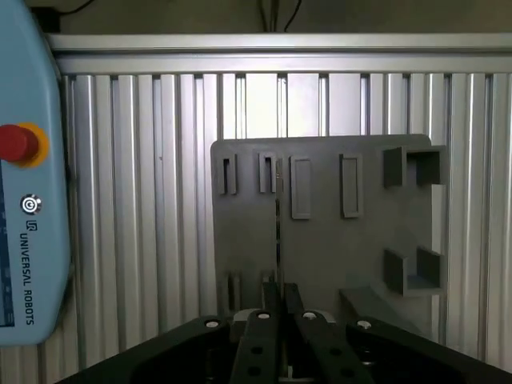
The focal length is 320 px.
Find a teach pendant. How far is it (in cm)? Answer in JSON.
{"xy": [23, 200], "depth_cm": 26.1}
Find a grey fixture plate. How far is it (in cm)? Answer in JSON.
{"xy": [336, 249], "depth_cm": 29.7}
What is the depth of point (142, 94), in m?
0.298
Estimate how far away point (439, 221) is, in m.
0.306
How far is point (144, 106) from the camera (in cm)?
29.9
